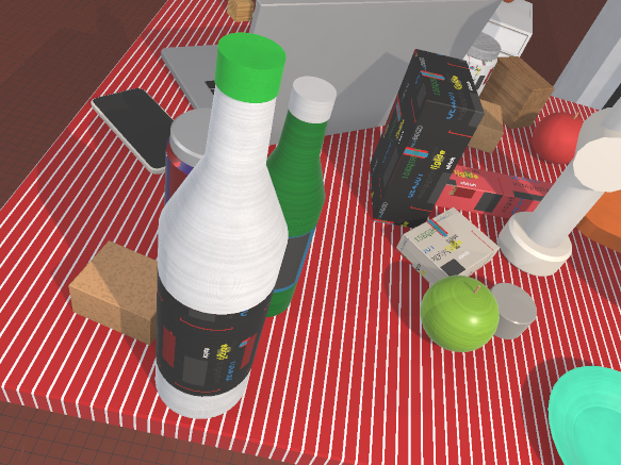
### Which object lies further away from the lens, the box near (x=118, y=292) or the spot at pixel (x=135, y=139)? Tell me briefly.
The spot at pixel (x=135, y=139) is deeper.

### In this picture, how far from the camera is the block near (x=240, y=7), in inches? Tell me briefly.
It's 33.8 inches away.

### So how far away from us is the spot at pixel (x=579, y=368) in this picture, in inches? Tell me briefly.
20.3 inches.

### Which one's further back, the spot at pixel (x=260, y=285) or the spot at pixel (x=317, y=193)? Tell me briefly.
It would be the spot at pixel (x=317, y=193).

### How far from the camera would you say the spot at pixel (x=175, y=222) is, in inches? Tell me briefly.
Maybe 11.5 inches.

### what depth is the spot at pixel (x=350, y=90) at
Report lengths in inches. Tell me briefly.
Looks like 25.8 inches.

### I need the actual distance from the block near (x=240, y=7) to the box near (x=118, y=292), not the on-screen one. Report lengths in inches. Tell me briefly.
Around 23.1 inches, point to point.

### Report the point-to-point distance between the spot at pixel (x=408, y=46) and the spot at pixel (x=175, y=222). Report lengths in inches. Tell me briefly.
I'd say 17.5 inches.

